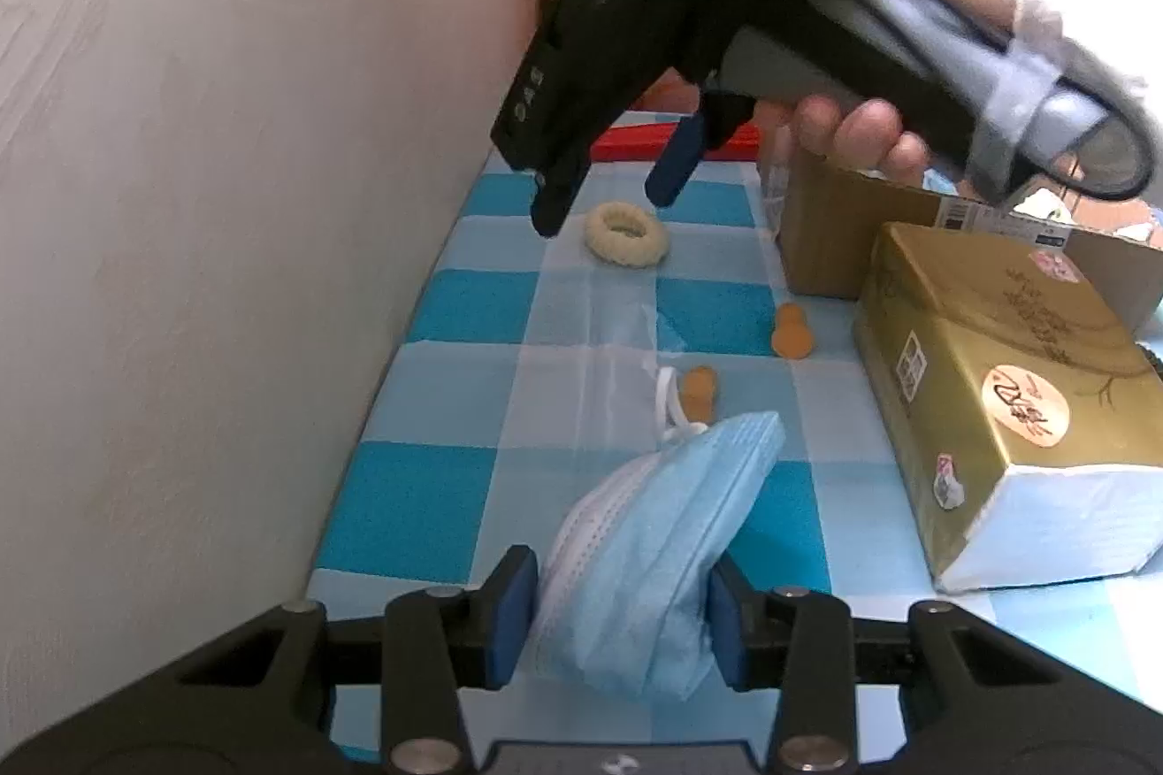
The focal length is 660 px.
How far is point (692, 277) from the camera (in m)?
0.314
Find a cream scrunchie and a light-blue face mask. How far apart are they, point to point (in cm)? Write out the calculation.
Cream scrunchie: pixel (619, 233), depth ≈ 31.5 cm
Light-blue face mask: pixel (619, 620), depth ≈ 12.8 cm
Difference across the image ≈ 12.8 cm
Depth difference = 31.5 − 12.8 = 18.7 cm
Straight-line distance = √(difference across the image² + depth difference²) = √(12.8² + 18.7²) = 22.7 cm
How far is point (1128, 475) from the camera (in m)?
0.150
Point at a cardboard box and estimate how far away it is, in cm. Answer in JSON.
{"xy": [1047, 452], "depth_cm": 15.2}
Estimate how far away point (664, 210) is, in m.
0.363
